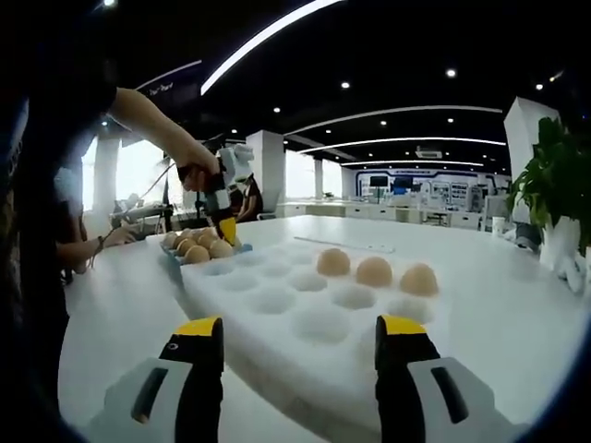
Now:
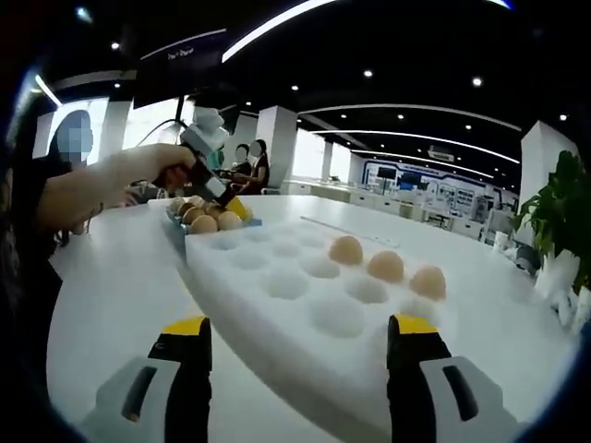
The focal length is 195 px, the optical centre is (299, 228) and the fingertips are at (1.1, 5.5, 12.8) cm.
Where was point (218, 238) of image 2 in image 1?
[210, 266]
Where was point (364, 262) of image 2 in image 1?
[351, 271]
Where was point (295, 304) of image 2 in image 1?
[282, 318]
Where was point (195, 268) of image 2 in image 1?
[190, 294]
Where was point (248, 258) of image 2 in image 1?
[239, 281]
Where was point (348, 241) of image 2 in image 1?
[334, 253]
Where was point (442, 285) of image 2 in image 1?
[433, 281]
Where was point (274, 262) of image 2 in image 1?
[264, 282]
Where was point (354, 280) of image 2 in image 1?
[341, 289]
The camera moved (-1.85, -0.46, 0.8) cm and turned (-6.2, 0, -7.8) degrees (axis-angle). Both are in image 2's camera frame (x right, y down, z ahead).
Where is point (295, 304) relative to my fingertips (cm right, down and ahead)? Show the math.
Match in image 1: (282, 318)
Lens distortion: too large to triangulate
Depth by eye ≈ 13.9 cm
Right of the camera ≈ -0.3 cm
Down from the camera ≈ 5.7 cm
From the fingertips = (right, down, depth) − fingertips = (-0.3, 5.7, 13.9) − (1.1, 5.5, 12.8) = (-1.4, 0.2, 1.1) cm
Between the fingers? maybe
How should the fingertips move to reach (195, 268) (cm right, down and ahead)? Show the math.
Match in image 1: (190, 294)
Lens distortion: too large to triangulate
Depth by eye ≈ 18.4 cm
Right of the camera ≈ -11.1 cm
Down from the camera ≈ 4.2 cm
From the fingertips = (right, down, depth) − fingertips = (-11.1, 4.2, 18.4) − (1.1, 5.5, 12.8) = (-12.2, -1.3, 5.6) cm
Between the fingers? no
